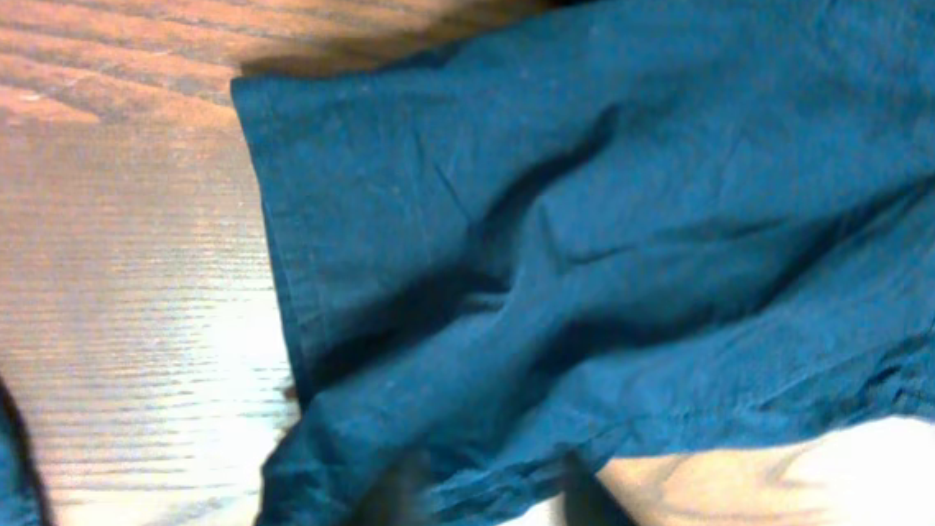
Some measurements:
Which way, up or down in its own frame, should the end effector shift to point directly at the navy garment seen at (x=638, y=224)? It's down.
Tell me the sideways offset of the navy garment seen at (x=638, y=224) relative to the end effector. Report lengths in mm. About 77 mm to the right.
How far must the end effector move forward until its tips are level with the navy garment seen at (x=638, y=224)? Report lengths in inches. 7.3 in ahead.
